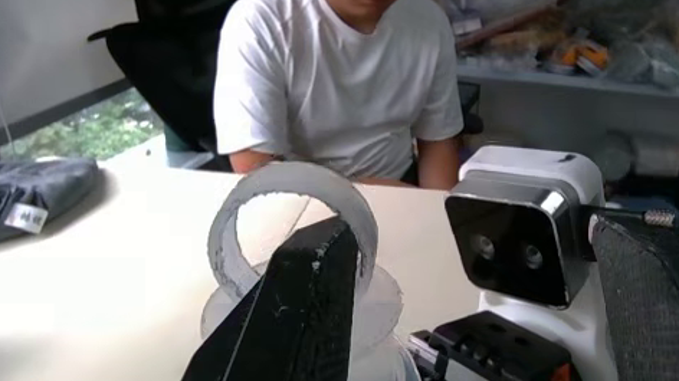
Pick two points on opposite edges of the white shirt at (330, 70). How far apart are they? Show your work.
Actual span ~ 46.3 cm
Opposite edges: (220, 50), (457, 93)
Apparent span = sqrt((457 - 220)**2 + (93 - 50)**2) = 241 px
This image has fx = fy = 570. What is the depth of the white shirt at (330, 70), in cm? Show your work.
Distance = focal length * actual span / apparent span = 570 * 46.3 / 241 = 109.5 cm
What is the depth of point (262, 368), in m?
0.06
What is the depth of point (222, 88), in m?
0.98
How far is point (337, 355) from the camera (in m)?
0.08
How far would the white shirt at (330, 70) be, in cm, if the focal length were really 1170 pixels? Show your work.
Distance = focal length * actual span / apparent span = 1170 * 46.3 / 241 = 224.8 cm
